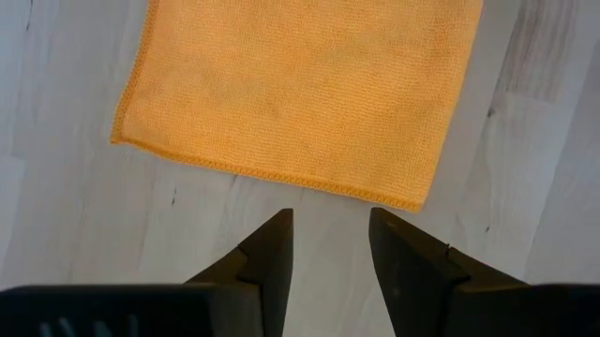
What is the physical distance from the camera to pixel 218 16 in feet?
0.622

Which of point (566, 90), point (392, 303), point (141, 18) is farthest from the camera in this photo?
point (141, 18)

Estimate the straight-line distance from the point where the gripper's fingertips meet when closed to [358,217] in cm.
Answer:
8.2

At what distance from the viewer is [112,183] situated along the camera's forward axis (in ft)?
0.661

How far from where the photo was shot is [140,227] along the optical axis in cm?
20.1

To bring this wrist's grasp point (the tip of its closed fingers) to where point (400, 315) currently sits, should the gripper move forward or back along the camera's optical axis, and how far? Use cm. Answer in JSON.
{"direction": "back", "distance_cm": 2.9}

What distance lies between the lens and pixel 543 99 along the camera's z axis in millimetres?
175

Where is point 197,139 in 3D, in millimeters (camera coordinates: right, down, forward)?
(-67, -20, 193)

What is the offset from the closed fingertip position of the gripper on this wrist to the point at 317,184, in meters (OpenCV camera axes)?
(-0.001, -0.011, 0.075)

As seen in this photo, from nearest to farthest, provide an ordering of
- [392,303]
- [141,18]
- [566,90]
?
[392,303] → [566,90] → [141,18]

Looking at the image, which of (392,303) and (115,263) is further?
(115,263)

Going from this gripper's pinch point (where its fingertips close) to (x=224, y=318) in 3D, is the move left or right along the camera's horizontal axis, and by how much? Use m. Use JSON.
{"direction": "left", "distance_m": 0.020}

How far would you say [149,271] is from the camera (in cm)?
20.1

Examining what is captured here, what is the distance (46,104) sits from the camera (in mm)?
204

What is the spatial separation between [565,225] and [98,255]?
0.296 meters

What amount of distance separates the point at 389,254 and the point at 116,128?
0.622 ft

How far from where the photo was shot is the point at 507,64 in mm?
176

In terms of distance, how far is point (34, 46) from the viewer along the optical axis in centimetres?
20.3

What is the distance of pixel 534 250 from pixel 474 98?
0.097 m

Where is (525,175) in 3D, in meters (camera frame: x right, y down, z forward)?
(0.132, 0.002, 0.178)

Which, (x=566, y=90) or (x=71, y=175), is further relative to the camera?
(x=71, y=175)

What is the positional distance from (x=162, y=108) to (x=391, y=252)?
17.2 cm

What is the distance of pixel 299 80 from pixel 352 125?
0.043 metres

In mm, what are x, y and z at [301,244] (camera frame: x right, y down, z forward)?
(-1, 46, 191)

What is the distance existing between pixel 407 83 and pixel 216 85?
118 mm

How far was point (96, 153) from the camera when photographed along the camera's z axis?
20.2 cm

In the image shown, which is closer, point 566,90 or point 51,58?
point 566,90
